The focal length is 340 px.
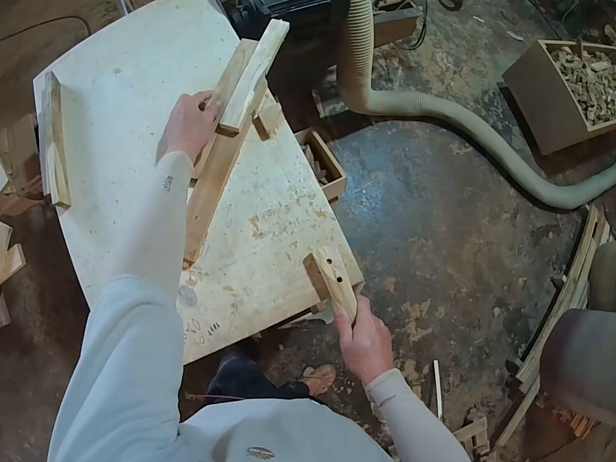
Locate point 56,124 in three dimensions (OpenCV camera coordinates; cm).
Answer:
(-54.3, -25.0, 55.6)

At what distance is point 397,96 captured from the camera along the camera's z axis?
1.54 metres

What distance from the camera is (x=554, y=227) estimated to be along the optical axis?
5.469ft

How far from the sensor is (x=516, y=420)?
4.424 ft

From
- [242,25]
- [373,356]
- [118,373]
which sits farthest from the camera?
[242,25]

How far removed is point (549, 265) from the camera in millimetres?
1609

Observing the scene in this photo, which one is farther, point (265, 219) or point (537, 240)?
point (537, 240)

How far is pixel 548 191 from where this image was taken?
5.416 ft

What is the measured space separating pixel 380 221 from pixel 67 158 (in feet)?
4.39

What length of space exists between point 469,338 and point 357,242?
30.76 inches

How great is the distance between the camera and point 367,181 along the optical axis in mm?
1608

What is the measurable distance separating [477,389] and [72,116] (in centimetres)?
205.6

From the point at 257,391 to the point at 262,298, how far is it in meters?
0.25

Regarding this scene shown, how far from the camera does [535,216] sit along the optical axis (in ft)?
5.43

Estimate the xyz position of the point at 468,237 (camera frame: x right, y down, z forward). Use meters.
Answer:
(0.842, 0.021, 1.608)

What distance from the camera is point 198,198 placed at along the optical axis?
1.879ft

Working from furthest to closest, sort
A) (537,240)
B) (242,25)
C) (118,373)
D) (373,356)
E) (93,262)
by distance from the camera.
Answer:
(537,240)
(242,25)
(93,262)
(373,356)
(118,373)

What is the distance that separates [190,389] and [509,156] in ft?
7.01

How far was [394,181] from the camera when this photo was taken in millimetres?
1609

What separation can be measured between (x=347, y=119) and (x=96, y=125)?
4.116 feet

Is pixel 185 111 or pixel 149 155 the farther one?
pixel 149 155

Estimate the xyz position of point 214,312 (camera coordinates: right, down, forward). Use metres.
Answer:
(-0.167, 0.145, 0.568)

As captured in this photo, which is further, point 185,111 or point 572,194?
point 572,194
